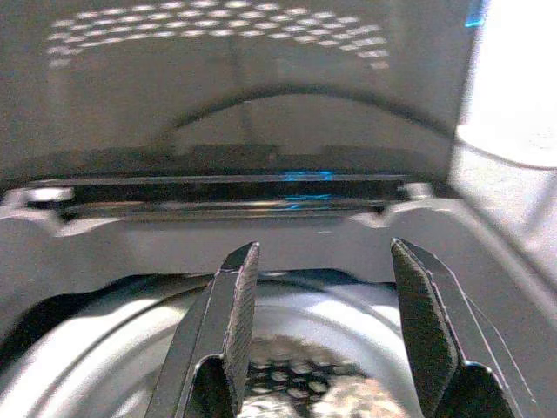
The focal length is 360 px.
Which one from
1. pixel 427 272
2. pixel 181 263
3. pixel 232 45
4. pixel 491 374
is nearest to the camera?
pixel 491 374

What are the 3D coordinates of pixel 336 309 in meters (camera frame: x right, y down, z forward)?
(0.064, 0.119, 0.415)

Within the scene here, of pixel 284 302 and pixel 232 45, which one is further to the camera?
pixel 284 302

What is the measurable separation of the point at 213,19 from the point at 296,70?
7.6 centimetres

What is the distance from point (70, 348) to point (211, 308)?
359 millimetres

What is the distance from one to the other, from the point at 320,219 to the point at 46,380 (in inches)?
11.90

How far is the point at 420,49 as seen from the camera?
287mm

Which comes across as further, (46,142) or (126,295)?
(126,295)

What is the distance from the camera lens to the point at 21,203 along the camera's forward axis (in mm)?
327

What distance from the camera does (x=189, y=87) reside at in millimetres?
304

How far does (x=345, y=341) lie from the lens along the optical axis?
1.359ft

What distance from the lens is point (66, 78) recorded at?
299 millimetres

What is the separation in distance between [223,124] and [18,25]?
17.2cm

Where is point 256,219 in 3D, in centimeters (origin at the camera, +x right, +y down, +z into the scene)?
(-2.4, 1.0, 33.4)

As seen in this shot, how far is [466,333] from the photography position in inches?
2.76

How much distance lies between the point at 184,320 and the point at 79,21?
29.4 centimetres

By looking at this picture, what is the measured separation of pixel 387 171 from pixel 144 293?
11.77 inches

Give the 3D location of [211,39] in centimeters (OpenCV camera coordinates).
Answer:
(-5.6, -13.5, 28.4)

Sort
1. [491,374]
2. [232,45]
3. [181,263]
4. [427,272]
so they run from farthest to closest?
1. [181,263]
2. [232,45]
3. [427,272]
4. [491,374]

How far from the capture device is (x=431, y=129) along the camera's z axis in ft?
1.069

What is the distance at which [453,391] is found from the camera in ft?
0.226

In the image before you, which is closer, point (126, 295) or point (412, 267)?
point (412, 267)

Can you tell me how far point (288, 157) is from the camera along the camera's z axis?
0.339 meters
